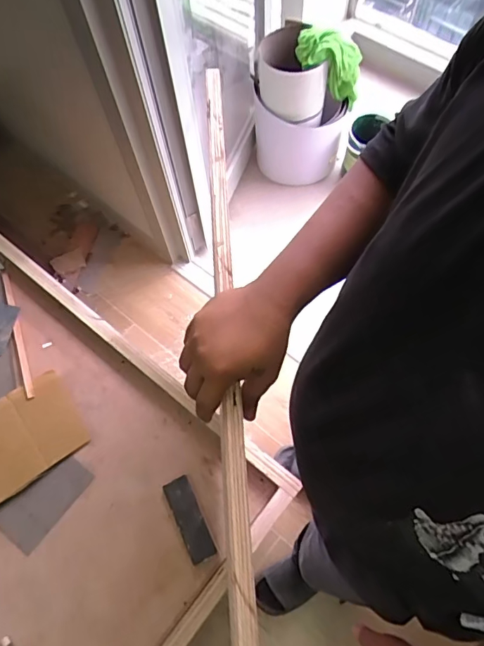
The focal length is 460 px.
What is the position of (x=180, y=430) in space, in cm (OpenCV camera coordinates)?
(-14.0, 24.4, 104.0)

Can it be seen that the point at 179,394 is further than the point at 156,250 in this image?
No

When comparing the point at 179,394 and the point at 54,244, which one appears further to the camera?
the point at 54,244

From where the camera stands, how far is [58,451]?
102.2cm

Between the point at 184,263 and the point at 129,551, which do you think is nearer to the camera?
the point at 129,551

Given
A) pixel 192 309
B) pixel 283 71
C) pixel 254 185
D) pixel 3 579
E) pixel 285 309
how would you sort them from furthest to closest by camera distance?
pixel 254 185 → pixel 192 309 → pixel 283 71 → pixel 3 579 → pixel 285 309

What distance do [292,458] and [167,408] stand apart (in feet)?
1.429

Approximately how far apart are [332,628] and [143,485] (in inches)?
25.30

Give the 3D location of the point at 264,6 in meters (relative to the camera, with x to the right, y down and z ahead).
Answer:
(0.068, -0.969, 1.400)

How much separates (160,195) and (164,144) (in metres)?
0.229

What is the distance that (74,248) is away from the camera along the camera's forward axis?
5.179 ft

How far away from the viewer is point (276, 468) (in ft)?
3.177

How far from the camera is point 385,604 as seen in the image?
1.932 ft

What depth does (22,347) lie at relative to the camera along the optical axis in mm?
1135

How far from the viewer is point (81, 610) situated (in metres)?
0.921

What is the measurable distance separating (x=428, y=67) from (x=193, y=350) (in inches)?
81.13

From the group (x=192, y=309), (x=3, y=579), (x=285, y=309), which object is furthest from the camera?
(x=192, y=309)

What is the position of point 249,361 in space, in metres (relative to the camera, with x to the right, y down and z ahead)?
(0.007, 0.035, 0.419)

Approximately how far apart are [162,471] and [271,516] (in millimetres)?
256

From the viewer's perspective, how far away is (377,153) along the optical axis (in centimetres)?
46.0

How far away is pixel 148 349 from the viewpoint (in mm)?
1476

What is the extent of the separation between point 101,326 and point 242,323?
76.5 cm

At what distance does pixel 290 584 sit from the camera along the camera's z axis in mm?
1190
